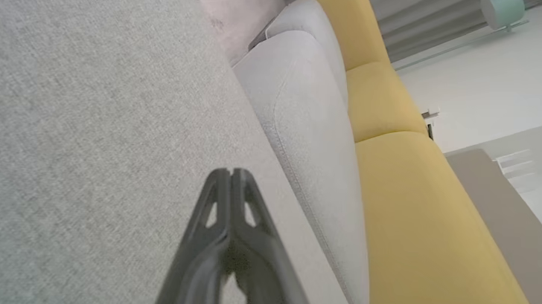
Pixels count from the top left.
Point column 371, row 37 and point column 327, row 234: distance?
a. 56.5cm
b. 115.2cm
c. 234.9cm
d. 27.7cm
c
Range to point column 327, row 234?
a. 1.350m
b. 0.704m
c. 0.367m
b
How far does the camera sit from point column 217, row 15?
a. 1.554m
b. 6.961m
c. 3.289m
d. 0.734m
a
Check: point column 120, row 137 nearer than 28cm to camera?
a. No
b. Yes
b
